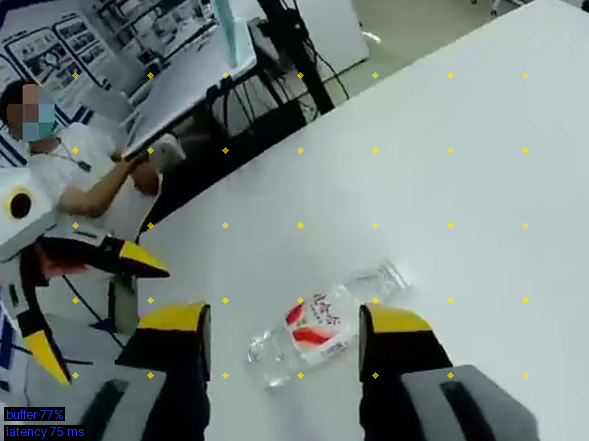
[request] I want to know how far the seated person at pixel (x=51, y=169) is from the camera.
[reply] 0.68 meters.
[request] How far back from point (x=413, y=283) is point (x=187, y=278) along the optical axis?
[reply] 0.13 meters.
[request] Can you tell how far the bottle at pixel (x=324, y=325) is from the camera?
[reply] 0.21 meters.
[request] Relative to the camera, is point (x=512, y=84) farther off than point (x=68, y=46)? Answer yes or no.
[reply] No.
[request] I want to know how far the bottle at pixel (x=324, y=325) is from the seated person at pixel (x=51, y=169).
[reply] 0.99 meters.
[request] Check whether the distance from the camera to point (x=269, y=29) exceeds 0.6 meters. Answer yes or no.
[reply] No.
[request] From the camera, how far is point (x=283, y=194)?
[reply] 0.39 meters.
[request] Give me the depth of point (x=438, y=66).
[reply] 0.38 meters.
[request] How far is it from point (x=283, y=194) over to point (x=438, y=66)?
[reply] 0.34 meters.
